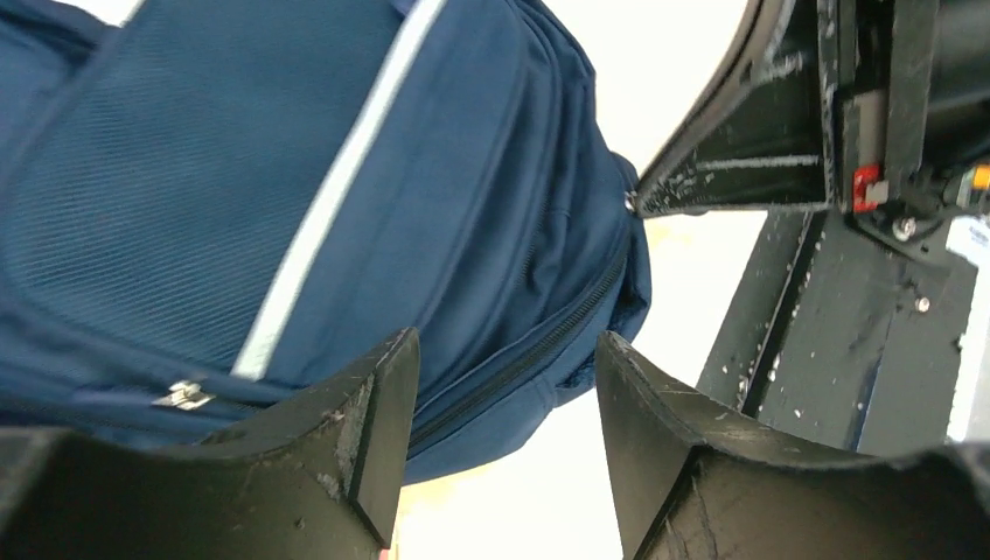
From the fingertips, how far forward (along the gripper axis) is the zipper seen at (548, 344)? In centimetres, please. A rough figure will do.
4
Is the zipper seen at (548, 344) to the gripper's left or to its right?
right
